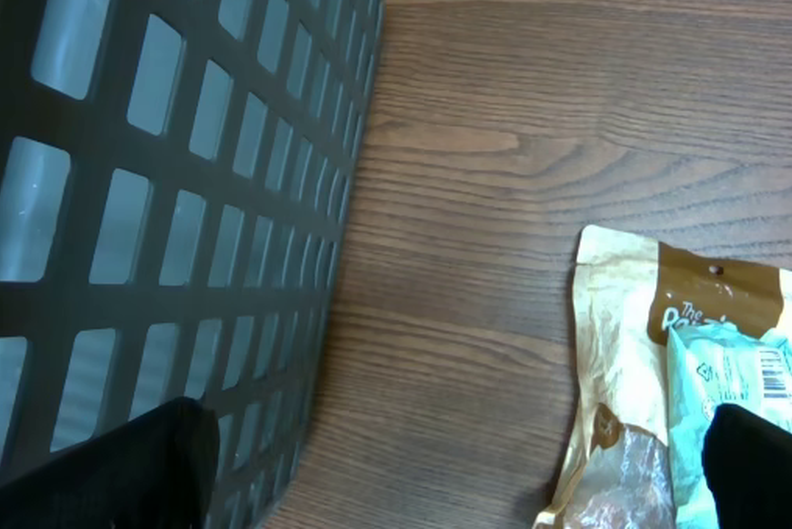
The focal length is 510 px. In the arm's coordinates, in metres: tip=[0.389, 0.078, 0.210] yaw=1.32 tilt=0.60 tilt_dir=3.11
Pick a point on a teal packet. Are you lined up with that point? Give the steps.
Teal packet: at (731, 367)
Going straight down, the gripper lands at: (498, 350)
Offset right in the image ≈ 0.115 m
Offset up in the image ≈ -0.003 m
Image right, in the arm's axes = (cos(yaw), sin(yaw)) = (cos(1.32), sin(1.32)) = (0.248, 0.969)
Image up, in the arm's axes = (-sin(yaw), cos(yaw)) = (-0.969, 0.248)
Move = offset right * image right + offset up * image up = 0.115 * (0.248, 0.969) + (-0.003) * (-0.969, 0.248) = (0.031, 0.111) m
Goal = tip + move = (0.389, 0.078) + (0.031, 0.111) = (0.420, 0.189) m
Distance to move = sqrt(0.031^2 + 0.111^2) = 0.115 m
Lined up (within 0.02 m)? 0.115 >= 0.02, so no
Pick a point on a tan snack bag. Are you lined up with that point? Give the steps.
Tan snack bag: at (652, 287)
Going straight down, the gripper lands at: (498, 350)
Offset right in the image ≈ 0.084 m
Offset up in the image ≈ 0.036 m
Image right, in the arm's axes = (cos(yaw), sin(yaw)) = (cos(1.32), sin(1.32)) = (0.248, 0.969)
Image up, in the arm's axes = (-sin(yaw), cos(yaw)) = (-0.969, 0.248)
Move = offset right * image right + offset up * image up = 0.084 * (0.248, 0.969) + 0.036 * (-0.969, 0.248) = (-0.014, 0.090) m
Goal = tip + move = (0.389, 0.078) + (-0.014, 0.090) = (0.375, 0.168) m
Distance to move = sqrt((-0.014)^2 + 0.090^2) = 0.091 m
Lined up (within 0.02 m)? 0.091 >= 0.02, so no
